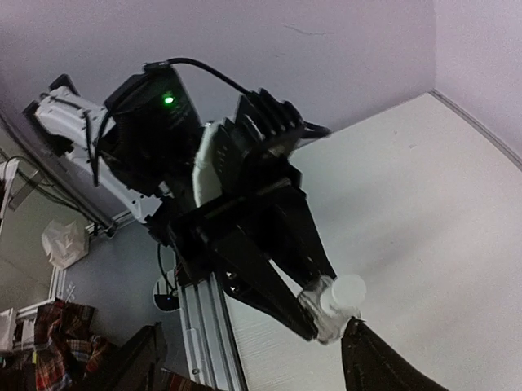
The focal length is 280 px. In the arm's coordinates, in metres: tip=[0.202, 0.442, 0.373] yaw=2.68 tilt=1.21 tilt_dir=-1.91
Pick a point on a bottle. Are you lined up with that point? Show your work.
Bottle: pixel (329, 302)
Where the gripper would land, going straight down: (335, 379)
Offset right in the picture ≈ 0.025 m, after correcting for the viewing angle (in raw pixels, the point is left of the landing spot)
Offset up in the picture ≈ 0.019 m
Picture right, in the arm's axes = (cos(yaw), sin(yaw)) = (cos(2.68), sin(2.68)) = (-0.895, 0.445)
Picture up, in the arm's axes = (-sin(yaw), cos(yaw)) = (-0.445, -0.895)
Move = offset right * picture right + offset up * picture up = 0.025 * (-0.895, 0.445) + 0.019 * (-0.445, -0.895) = (-0.031, -0.006) m
Goal = tip + move = (0.202, 0.442) + (-0.031, -0.006) = (0.171, 0.436) m
Length of the move = sqrt((-0.031)^2 + (-0.006)^2) = 0.032 m
Lined up (within 0.02 m)? 0.032 >= 0.02, so no
